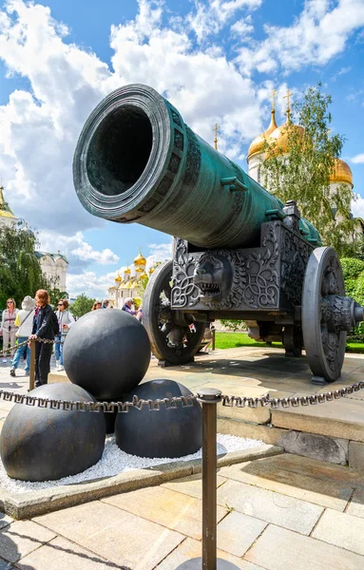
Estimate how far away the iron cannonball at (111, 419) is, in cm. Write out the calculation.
Opposite edges: (110, 410), (110, 434)
Physical size ≈ 19.8 cm
Size in the image = 434 - 410 = 24 px
Focal length ≈ 390 px
Distance from the camera = focal length · physical size / size in the image = 390 · 19.8 / 24 = 321.8 cm
